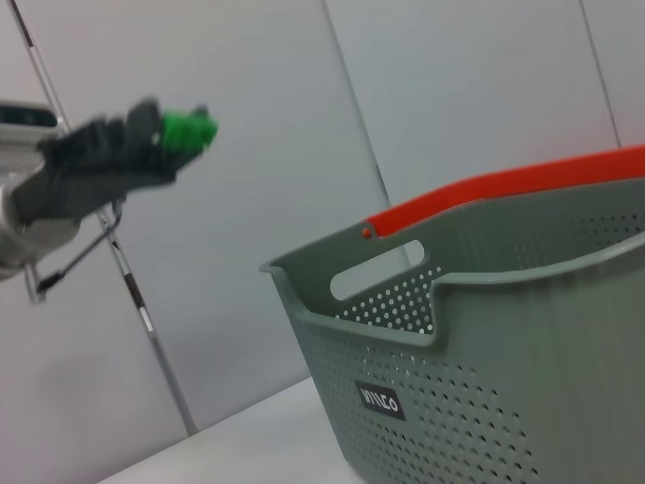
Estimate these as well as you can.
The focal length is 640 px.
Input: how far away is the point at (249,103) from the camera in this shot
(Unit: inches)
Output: 31.7 inches, roughly.
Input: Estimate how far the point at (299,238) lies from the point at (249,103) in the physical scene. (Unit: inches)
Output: 7.2 inches
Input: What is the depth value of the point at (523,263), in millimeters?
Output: The camera is 621 millimeters from the point at (523,263).
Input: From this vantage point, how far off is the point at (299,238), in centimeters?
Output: The camera is 83.5 centimeters from the point at (299,238).
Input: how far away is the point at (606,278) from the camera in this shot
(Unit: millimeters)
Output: Around 262 millimeters.
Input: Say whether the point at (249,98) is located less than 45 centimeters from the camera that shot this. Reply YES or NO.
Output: NO
